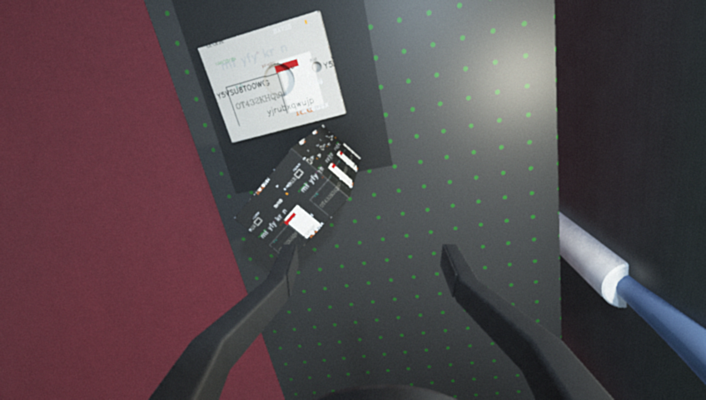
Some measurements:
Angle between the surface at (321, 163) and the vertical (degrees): 0
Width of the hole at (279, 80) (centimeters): 4.9
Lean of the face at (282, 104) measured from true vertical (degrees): 90
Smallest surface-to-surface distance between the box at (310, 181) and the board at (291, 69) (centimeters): 0.9
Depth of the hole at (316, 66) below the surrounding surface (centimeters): 0.9
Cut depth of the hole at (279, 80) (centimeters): 1.2
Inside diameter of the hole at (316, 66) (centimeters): 1.5
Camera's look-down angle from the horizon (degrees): 70
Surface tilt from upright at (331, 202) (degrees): 90
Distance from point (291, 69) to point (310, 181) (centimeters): 22.9
